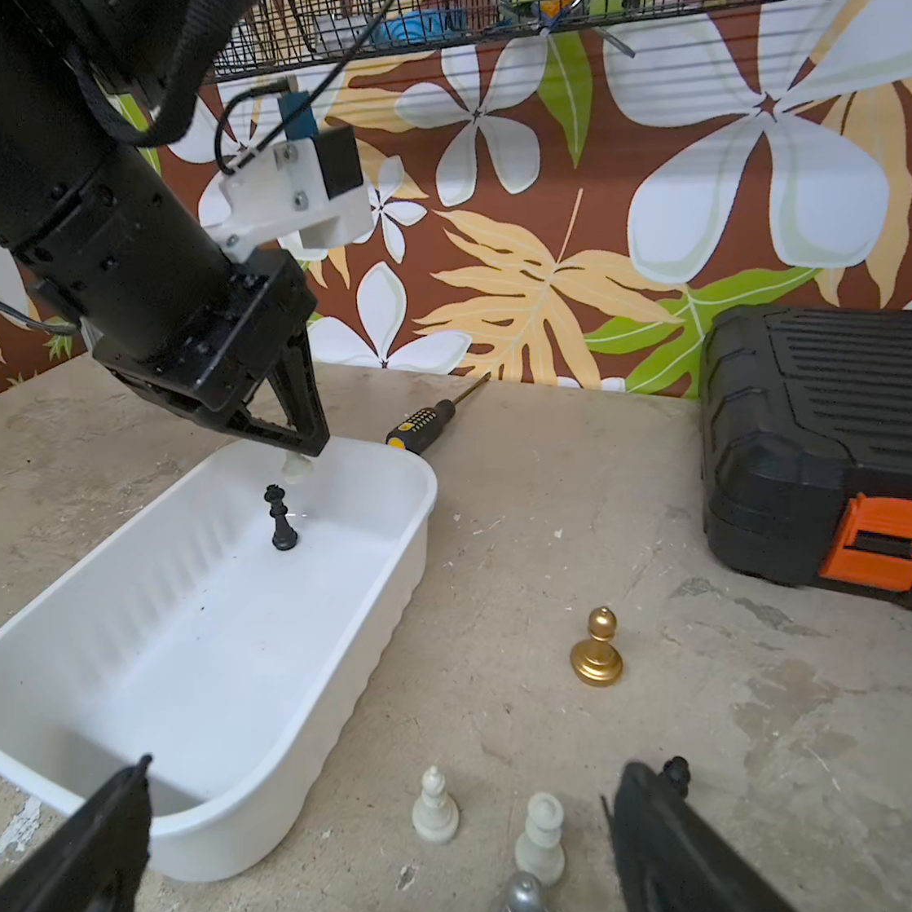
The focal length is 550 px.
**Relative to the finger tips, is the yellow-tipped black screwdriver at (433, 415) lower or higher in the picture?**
Higher.

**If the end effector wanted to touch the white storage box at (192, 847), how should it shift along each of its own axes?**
Left 67 millimeters, down 106 millimeters, forward 57 millimeters.

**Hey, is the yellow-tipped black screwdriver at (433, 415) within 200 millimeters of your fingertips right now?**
Nope.

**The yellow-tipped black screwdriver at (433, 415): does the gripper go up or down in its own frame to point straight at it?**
Down.

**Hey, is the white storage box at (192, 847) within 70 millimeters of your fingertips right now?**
Nope.

